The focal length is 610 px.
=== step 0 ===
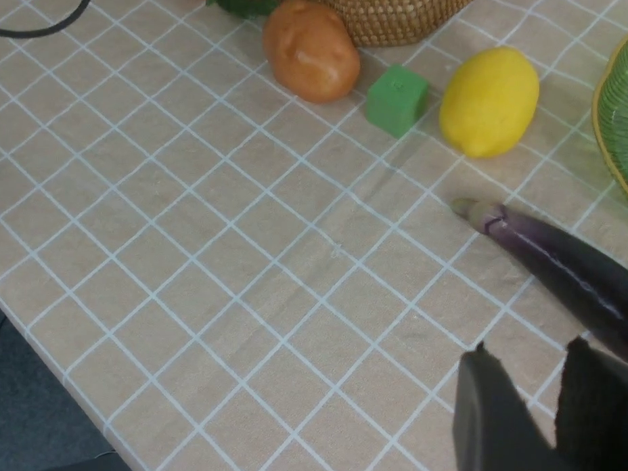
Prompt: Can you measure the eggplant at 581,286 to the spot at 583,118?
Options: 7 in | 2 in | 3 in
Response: 7 in

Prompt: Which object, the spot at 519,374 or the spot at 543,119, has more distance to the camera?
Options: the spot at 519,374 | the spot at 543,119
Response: the spot at 543,119

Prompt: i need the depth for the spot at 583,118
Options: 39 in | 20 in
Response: 20 in

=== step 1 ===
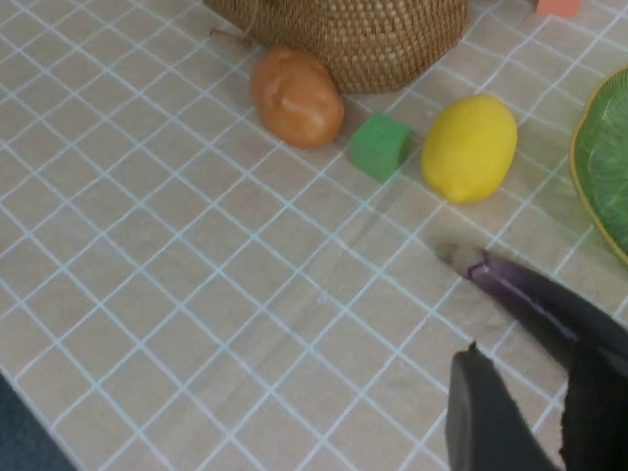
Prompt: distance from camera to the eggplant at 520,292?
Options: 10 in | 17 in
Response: 17 in

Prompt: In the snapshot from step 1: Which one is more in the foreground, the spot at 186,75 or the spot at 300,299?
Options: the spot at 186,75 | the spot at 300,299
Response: the spot at 300,299

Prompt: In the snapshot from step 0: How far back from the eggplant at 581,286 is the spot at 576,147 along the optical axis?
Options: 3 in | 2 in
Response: 3 in

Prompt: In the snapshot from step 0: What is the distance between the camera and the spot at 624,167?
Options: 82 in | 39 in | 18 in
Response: 18 in

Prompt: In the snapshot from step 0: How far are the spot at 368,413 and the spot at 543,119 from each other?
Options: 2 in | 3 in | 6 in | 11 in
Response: 11 in

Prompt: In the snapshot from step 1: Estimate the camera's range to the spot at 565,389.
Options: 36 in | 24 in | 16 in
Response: 16 in

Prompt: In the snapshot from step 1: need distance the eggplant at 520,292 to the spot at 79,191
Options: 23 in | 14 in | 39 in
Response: 14 in

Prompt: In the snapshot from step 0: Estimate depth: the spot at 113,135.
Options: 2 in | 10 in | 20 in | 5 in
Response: 20 in

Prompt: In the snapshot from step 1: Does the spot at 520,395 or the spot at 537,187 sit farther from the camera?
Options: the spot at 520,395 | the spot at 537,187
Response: the spot at 537,187

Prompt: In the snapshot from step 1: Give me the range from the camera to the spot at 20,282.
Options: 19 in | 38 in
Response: 19 in

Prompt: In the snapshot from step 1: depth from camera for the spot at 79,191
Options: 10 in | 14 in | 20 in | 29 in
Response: 20 in

